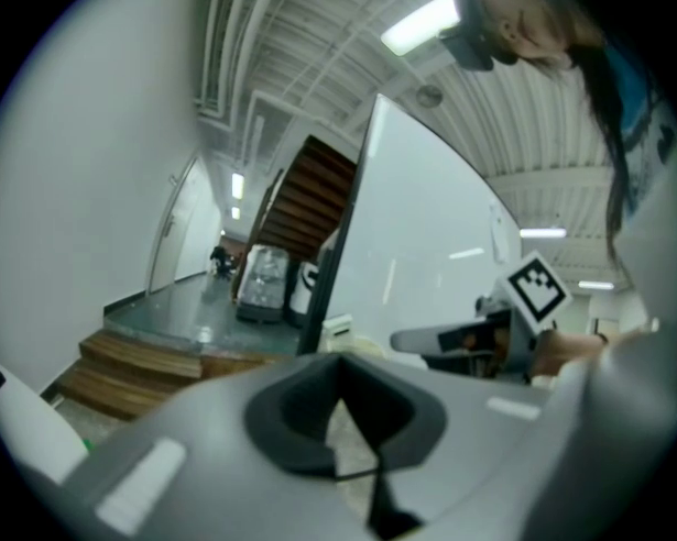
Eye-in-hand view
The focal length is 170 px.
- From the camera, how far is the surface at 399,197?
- 327mm
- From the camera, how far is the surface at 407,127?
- 342mm
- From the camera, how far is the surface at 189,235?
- 2654mm
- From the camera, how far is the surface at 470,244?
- 417mm
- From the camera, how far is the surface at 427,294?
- 357mm
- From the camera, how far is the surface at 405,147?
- 337mm
